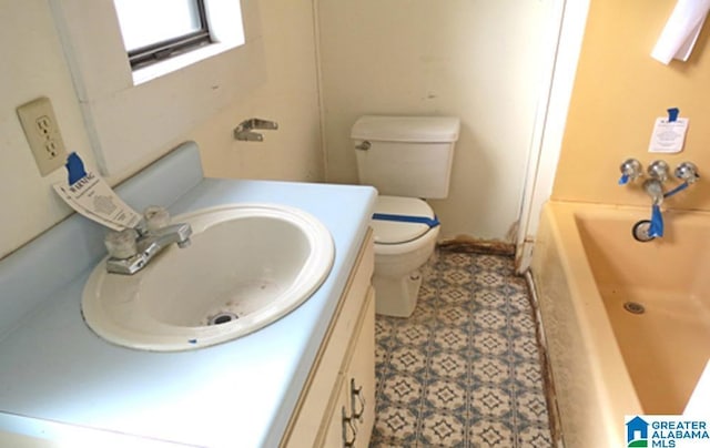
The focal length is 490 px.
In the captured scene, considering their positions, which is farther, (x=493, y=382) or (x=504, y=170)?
(x=504, y=170)

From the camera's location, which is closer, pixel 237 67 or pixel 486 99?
pixel 237 67

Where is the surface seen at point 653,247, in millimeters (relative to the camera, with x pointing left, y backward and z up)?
(-1163, -1920, -93)

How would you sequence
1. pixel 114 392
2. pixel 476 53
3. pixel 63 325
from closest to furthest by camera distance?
pixel 114 392 → pixel 63 325 → pixel 476 53

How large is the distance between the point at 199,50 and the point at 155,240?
63cm

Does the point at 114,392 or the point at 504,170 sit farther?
the point at 504,170

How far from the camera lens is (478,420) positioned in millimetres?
1605

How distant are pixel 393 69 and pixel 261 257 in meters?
1.36

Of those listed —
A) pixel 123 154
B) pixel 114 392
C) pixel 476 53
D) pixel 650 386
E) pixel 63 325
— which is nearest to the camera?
pixel 114 392

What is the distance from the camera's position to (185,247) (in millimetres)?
976

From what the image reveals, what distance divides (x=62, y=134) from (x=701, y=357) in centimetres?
202

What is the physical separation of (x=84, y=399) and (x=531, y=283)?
75.9 inches

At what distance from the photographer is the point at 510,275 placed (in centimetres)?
231

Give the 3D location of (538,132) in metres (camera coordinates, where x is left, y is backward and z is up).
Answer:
(-0.75, -2.02, 0.37)

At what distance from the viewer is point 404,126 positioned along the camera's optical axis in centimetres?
210

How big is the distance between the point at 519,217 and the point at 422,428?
116cm

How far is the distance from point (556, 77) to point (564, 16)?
0.21 metres

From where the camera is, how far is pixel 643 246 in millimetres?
1928

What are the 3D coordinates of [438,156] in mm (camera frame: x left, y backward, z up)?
(-356, -2100, 285)

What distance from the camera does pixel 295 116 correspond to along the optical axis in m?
2.01

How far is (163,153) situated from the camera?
114 centimetres

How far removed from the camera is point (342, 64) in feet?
7.21

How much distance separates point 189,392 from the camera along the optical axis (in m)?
0.64
